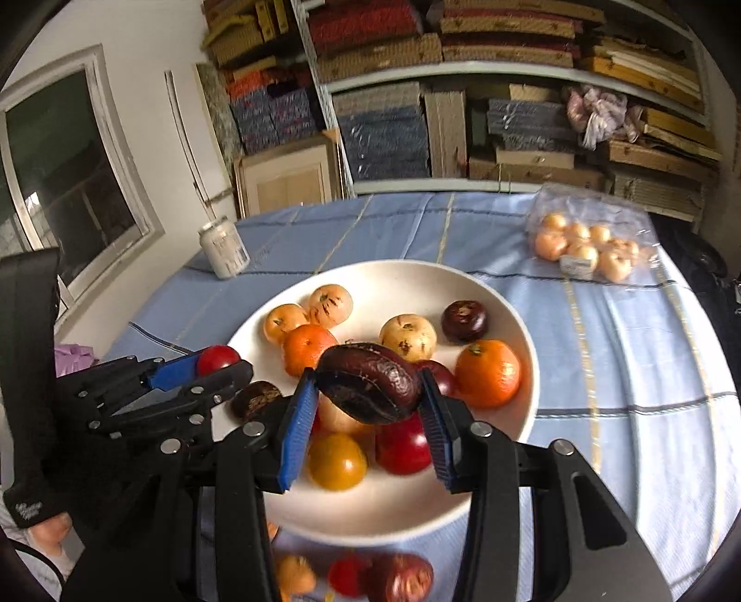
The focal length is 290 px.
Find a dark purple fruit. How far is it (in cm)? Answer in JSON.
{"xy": [369, 381], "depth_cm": 10.4}
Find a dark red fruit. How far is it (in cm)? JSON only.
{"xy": [402, 450], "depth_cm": 14.2}
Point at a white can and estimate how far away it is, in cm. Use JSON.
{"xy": [222, 245], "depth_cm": 39.0}
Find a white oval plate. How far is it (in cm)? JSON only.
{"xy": [387, 509], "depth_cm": 13.7}
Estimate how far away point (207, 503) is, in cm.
16.1
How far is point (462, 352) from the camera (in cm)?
18.2
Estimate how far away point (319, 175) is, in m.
1.197
